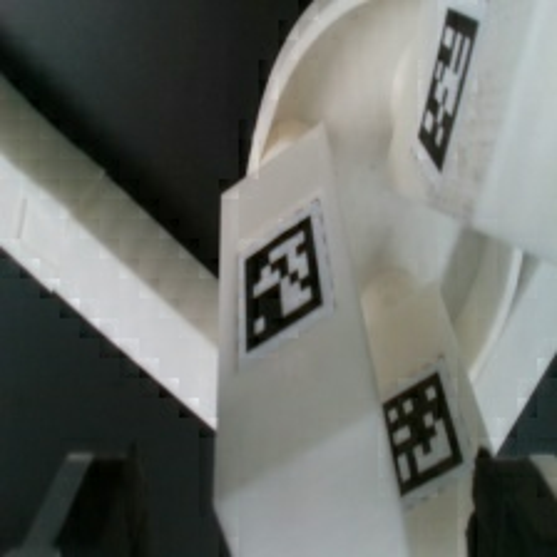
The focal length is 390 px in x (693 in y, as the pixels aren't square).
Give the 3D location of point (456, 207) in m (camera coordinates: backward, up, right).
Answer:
(-0.081, 0.008, 0.036)

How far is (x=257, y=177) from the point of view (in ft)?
0.398

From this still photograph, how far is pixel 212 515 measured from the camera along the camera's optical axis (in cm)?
21.5

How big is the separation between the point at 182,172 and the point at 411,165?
0.100 metres

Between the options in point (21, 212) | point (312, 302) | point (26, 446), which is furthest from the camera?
point (26, 446)

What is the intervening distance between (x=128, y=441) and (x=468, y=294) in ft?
0.553

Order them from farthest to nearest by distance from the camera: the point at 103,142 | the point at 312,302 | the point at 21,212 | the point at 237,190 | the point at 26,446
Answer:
the point at 26,446 → the point at 103,142 → the point at 21,212 → the point at 237,190 → the point at 312,302

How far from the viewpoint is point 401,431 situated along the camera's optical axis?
122 mm

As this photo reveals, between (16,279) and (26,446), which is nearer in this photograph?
(16,279)

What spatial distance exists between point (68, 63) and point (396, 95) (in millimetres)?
132

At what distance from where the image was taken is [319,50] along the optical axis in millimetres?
141

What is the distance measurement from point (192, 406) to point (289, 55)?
87mm

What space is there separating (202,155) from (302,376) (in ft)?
0.336

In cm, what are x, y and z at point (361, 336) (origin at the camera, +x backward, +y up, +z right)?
(-8.1, -0.7, 1.6)

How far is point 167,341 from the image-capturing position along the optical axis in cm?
15.4

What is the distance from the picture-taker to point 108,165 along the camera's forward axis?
17.1 centimetres

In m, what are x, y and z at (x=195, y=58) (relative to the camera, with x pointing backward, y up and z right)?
(-0.159, 0.049, -0.035)

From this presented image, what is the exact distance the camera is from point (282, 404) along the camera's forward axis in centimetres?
8.2

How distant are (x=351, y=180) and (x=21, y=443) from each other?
18.8 centimetres

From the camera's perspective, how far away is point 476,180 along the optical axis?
0.244 ft

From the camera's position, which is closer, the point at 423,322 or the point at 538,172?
the point at 538,172

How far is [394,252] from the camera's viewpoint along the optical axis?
0.161 metres

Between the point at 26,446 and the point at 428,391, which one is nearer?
the point at 428,391
